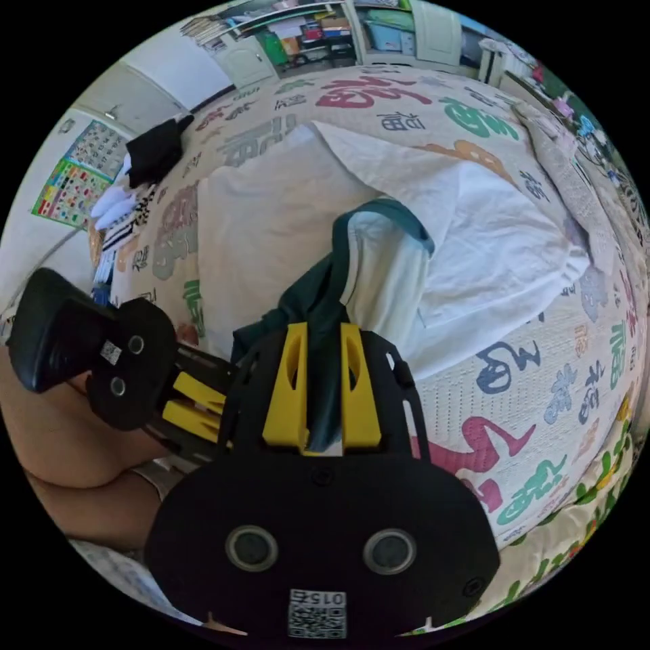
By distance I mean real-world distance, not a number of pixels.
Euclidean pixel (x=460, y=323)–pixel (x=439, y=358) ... 4 centimetres
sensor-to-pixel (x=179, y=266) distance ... 26 centimetres
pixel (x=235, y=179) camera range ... 23 centimetres
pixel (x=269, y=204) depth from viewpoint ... 21 centimetres
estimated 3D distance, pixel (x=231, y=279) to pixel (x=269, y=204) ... 11 centimetres
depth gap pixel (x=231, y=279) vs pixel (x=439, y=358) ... 5 centimetres
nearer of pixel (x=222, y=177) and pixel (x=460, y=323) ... Pixel (x=460, y=323)
